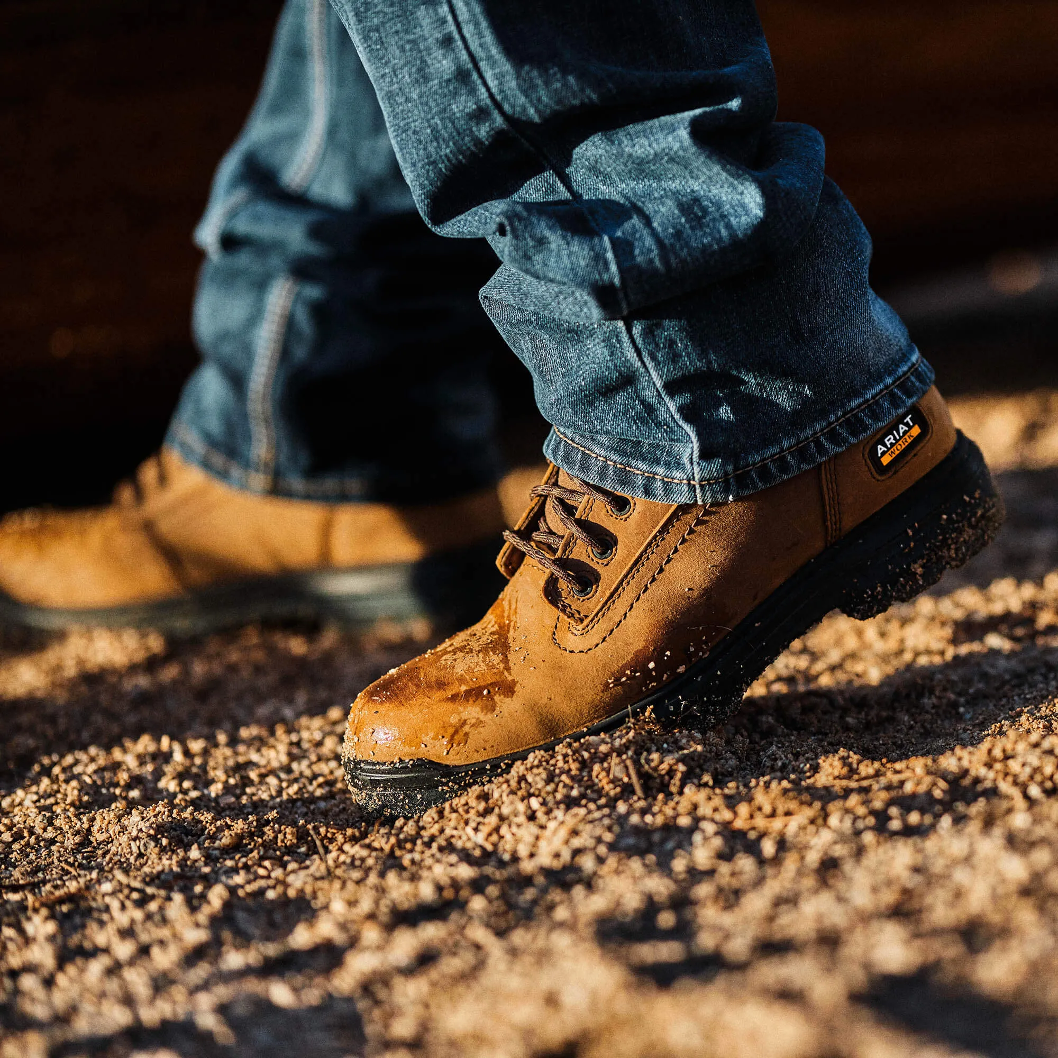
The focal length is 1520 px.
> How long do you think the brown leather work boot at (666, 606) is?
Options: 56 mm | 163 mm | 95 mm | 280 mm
280 mm
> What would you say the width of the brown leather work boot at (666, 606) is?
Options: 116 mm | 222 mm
116 mm
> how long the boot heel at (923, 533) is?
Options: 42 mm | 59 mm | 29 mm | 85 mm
85 mm
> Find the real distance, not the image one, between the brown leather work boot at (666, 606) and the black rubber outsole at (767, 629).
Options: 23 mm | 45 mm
45 mm
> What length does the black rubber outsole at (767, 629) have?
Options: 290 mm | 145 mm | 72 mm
290 mm
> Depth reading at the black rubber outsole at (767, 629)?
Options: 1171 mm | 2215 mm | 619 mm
619 mm
